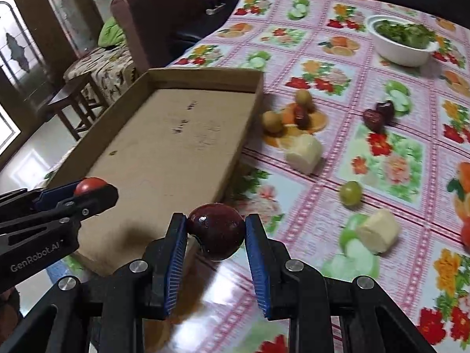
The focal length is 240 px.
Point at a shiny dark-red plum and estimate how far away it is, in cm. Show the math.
Pixel: (216, 230)
Opposite edges: (201, 206), (235, 252)
Apparent span = sqrt((235 - 201)^2 + (252 - 206)^2) = 57 px
Physical span: about 2.9 cm
Depth = focal length * physical span / apparent span = 240 * 2.9 / 57 = 12.2 cm
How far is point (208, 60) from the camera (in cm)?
44.9
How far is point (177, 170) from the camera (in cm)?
26.8
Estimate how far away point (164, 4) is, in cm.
125.3
